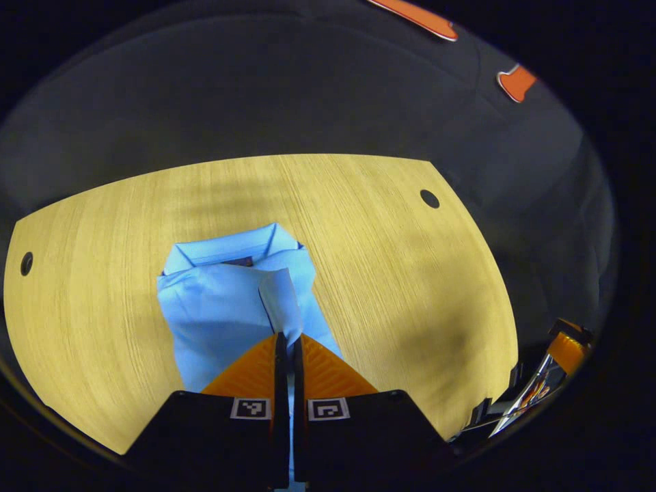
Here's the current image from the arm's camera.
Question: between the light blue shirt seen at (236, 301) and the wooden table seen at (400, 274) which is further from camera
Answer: The wooden table.

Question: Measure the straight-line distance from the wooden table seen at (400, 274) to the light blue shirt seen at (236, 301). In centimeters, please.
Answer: 23.0 centimeters.

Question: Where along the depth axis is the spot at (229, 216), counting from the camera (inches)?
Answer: 10.8 inches.

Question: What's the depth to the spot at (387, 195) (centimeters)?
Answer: 38.8 centimeters.

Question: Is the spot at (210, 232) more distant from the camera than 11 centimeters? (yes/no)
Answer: Yes.

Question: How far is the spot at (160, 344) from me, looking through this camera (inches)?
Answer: 6.6 inches.

